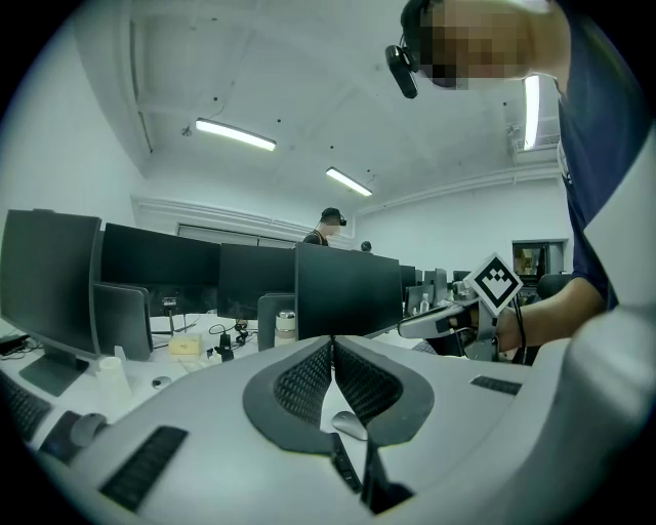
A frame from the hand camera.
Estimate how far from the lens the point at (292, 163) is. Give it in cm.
304.2 cm or so.
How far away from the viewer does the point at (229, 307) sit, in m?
The depth is 0.659 m.
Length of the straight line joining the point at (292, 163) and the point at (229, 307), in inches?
Roughly 133.0 in.
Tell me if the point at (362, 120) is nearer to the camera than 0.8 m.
no
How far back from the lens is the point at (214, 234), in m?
Looks like 2.923 m.
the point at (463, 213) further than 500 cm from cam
no
